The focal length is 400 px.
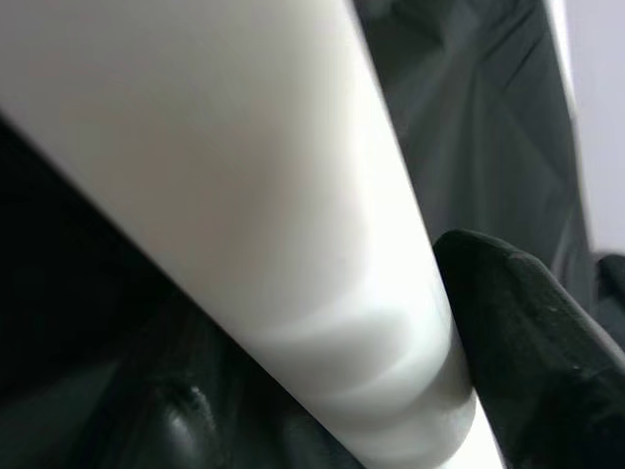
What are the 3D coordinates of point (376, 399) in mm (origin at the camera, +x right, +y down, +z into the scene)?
(11, 27, 66)

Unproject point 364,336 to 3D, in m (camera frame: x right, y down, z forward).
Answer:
(0.008, 0.015, 0.059)

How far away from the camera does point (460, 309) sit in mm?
70

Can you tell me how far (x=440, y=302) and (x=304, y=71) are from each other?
1.63 inches

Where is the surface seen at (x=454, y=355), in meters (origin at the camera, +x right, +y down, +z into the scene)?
(0.025, 0.021, 0.069)

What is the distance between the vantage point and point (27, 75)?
49mm

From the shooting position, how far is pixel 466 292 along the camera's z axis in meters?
0.069

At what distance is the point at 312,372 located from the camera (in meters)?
0.064

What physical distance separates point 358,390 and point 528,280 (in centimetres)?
3.2

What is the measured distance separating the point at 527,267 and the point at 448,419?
3.2cm

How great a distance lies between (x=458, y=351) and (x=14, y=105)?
7.6cm

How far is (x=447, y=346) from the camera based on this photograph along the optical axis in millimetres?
67

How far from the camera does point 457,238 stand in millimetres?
80

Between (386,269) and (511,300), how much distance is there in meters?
0.022

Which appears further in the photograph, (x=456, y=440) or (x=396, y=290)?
(x=456, y=440)

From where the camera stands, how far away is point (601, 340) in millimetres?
55

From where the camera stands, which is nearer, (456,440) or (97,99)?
(97,99)

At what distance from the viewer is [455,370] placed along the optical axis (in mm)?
70

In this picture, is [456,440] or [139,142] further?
[456,440]

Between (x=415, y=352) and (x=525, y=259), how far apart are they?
2.5cm

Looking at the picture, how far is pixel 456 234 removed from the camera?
83 millimetres
